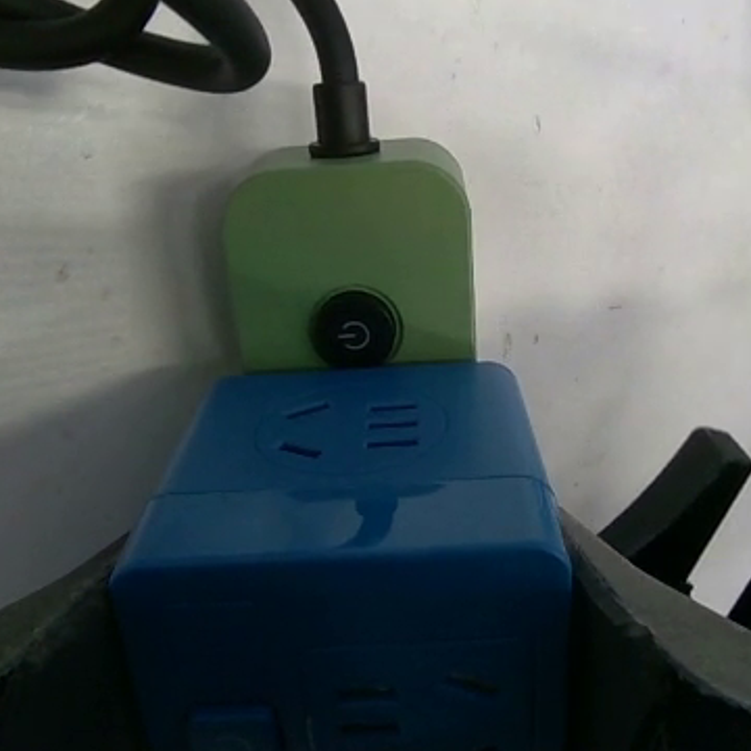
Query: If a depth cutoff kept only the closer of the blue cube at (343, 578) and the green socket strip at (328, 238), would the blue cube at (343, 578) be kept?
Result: yes
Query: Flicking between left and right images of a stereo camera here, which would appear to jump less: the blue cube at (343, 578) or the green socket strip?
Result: the green socket strip
